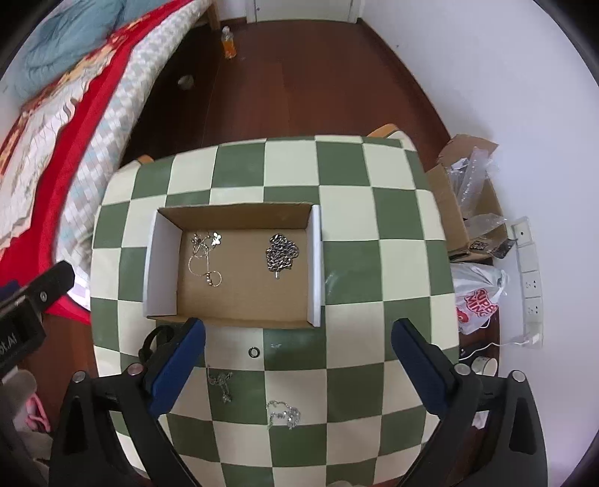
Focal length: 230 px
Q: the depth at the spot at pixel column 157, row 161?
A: about 31.3 centimetres
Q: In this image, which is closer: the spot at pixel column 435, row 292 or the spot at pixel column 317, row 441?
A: the spot at pixel column 317, row 441
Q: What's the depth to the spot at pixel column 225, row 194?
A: about 30.1 centimetres
